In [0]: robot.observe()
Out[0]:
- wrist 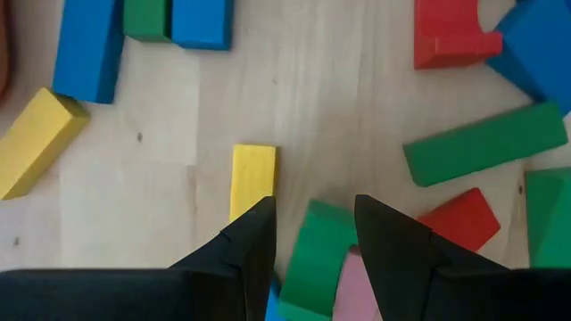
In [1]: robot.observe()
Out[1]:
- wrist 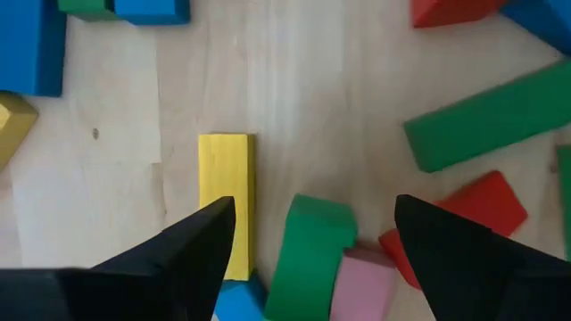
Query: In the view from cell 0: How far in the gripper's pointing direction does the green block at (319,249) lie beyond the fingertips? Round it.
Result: approx. 0.04 meters
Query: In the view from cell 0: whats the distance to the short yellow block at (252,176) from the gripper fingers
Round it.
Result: approx. 0.06 meters
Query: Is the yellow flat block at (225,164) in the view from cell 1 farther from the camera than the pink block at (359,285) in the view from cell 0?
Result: nope
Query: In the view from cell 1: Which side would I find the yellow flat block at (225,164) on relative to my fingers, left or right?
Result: left
